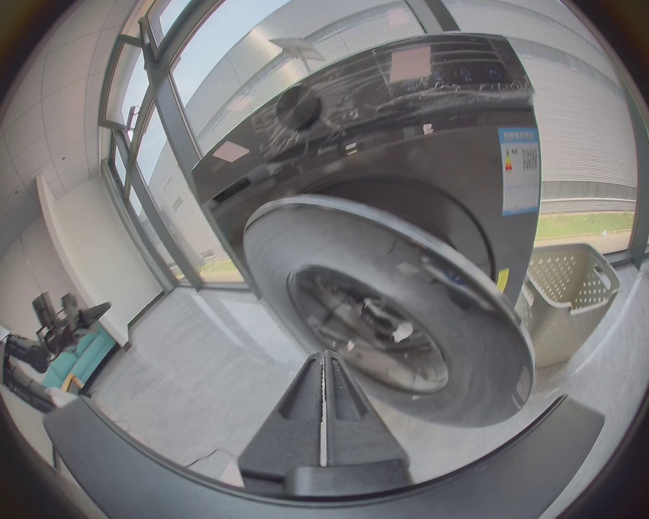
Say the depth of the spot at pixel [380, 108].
15 cm
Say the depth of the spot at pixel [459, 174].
16 cm
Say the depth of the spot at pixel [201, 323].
141 cm
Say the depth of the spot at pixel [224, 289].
187 cm
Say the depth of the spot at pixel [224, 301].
161 cm
